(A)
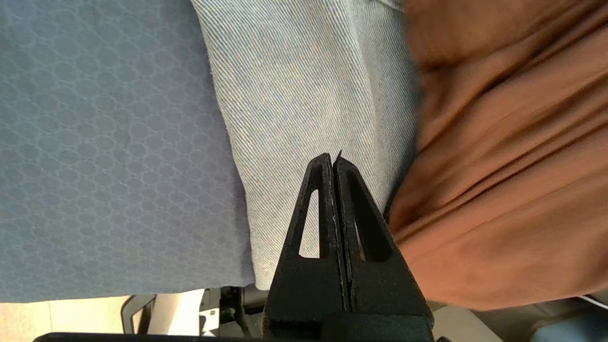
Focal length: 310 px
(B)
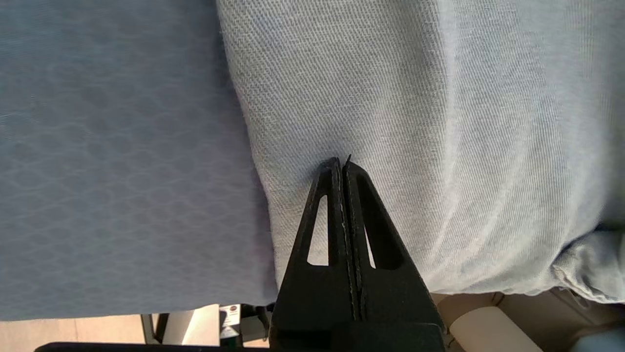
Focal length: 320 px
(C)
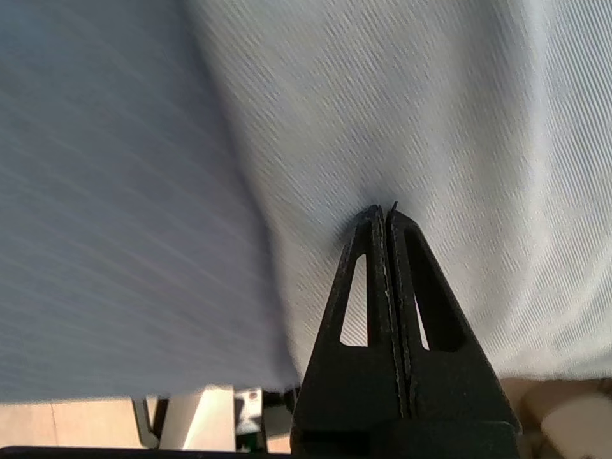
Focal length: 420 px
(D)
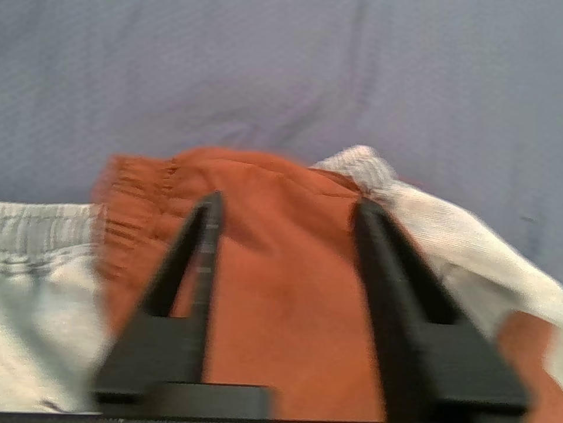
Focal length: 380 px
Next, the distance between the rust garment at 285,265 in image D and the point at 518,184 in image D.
21.8 cm
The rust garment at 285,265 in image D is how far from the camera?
21.9 cm
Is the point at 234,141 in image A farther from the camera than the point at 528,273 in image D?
no
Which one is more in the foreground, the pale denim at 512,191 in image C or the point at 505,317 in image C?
the pale denim at 512,191 in image C
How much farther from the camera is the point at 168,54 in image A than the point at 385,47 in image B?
2.3 cm
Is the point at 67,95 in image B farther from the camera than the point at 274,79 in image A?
no
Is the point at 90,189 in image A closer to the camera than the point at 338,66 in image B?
no
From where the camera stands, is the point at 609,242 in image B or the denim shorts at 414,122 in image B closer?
the denim shorts at 414,122 in image B
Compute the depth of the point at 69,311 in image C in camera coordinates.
12.9 cm
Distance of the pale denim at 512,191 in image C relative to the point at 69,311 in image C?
14.0 cm
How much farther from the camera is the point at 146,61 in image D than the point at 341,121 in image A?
11.7 cm
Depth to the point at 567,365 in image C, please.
21.9 cm
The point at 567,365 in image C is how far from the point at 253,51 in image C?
23.6 cm
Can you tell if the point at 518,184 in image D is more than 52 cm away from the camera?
no
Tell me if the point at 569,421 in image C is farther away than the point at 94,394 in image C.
yes
